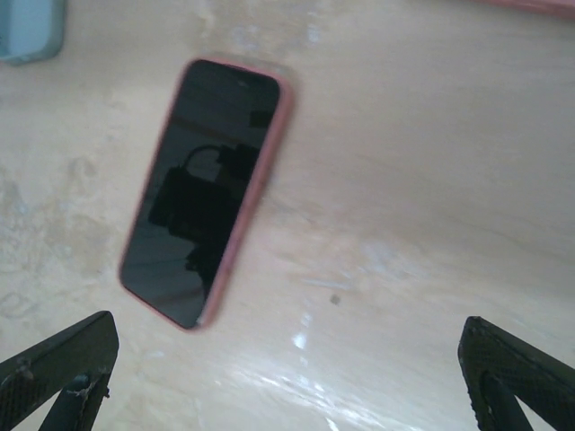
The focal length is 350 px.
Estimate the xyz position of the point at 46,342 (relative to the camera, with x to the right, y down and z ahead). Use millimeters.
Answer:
(-50, 27, 74)

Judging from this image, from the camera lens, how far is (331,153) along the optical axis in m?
0.179

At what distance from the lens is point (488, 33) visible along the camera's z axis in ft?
0.503

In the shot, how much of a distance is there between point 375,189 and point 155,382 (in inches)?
6.88

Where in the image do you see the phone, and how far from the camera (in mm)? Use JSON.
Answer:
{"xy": [204, 193], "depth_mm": 197}

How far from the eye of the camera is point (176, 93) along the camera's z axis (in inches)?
8.21

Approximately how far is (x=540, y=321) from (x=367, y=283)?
0.070 meters

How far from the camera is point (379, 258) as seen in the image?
0.547 feet

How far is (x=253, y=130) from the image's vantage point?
0.186 metres

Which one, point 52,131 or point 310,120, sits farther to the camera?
point 52,131

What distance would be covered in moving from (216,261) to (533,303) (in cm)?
14.7

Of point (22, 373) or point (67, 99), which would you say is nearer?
point (22, 373)

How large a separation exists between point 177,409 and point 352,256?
14.1 centimetres

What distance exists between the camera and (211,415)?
199 mm

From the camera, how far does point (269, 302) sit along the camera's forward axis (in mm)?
188

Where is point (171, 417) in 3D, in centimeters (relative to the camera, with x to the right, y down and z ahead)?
(-6.8, 12.2, 21.0)

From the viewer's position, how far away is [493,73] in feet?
0.498

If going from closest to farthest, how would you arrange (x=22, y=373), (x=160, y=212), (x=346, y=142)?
(x=22, y=373) → (x=346, y=142) → (x=160, y=212)
